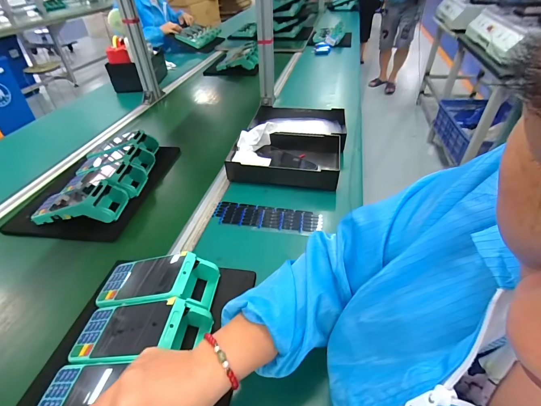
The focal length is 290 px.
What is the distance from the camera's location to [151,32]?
163.5 cm

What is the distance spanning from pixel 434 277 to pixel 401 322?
44 millimetres

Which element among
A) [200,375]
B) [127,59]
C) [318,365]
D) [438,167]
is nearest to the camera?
[200,375]

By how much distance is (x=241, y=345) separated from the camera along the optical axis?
0.927 ft

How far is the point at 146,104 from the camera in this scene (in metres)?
1.086

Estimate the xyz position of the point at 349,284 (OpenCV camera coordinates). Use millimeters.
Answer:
(85, 87, 312)

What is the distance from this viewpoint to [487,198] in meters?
0.196

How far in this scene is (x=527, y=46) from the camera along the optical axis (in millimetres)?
1298

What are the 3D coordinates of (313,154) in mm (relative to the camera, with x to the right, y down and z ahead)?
(111, -126, 747)

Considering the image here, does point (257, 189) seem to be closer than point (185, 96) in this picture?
Yes

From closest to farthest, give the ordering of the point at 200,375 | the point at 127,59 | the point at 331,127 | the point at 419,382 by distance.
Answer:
the point at 419,382
the point at 200,375
the point at 331,127
the point at 127,59

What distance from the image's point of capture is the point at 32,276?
1.875 ft

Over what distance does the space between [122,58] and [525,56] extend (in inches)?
68.03

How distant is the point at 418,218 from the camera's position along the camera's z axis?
0.256m

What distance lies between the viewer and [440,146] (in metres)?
2.225

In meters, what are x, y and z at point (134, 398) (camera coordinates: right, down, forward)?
(-0.110, 0.158, 0.234)

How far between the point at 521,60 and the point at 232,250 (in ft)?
5.251

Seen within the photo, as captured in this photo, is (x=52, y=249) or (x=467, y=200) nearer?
(x=467, y=200)

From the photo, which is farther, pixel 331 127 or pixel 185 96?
pixel 185 96

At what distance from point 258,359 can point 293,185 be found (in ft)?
1.377

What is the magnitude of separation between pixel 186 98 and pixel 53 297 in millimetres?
921

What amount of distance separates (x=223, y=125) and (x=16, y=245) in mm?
902

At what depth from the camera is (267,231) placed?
1.810 ft
